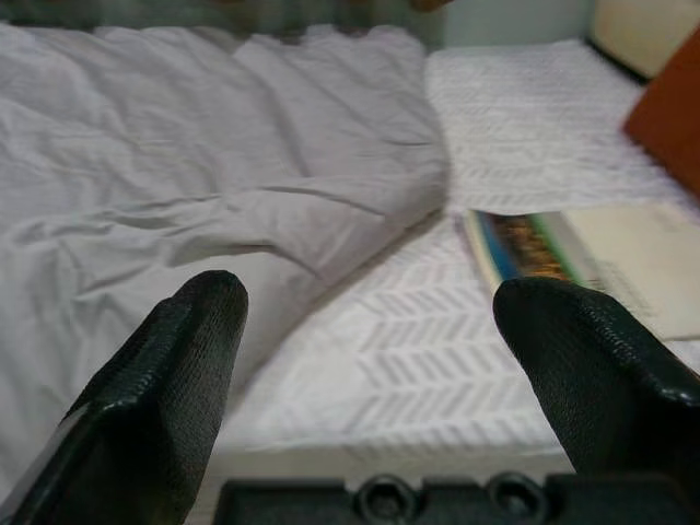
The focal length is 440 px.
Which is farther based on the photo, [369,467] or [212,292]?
[369,467]

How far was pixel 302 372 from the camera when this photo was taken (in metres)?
0.340

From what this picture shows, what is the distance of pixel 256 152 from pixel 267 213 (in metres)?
0.211

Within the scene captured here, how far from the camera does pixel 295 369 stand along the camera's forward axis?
0.342 m

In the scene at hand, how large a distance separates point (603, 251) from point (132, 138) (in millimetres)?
593

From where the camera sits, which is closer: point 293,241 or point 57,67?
point 293,241

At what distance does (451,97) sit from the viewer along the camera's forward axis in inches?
29.61

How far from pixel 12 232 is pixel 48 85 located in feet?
1.610

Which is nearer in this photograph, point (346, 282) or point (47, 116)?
point (346, 282)

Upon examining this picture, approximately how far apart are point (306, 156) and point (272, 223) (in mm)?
204

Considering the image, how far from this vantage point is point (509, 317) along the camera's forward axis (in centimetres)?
10.2

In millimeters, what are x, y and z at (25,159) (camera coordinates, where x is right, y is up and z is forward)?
(-409, 124, 551)

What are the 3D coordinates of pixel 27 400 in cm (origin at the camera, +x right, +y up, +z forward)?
(-21.2, -9.3, 28.9)

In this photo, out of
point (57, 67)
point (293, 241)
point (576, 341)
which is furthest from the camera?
point (57, 67)

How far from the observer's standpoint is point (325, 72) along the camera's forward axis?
76.1 centimetres

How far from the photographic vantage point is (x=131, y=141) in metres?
0.590

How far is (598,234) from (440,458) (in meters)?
0.298

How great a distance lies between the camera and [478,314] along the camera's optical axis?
38.6cm

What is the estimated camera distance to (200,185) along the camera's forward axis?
0.509m

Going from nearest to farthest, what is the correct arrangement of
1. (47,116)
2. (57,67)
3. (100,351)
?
(100,351) < (47,116) < (57,67)

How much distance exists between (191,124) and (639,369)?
2.159 feet

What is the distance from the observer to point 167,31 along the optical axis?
892 millimetres

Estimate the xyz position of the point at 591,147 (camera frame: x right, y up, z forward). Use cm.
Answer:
(33.4, 15.5, 61.4)
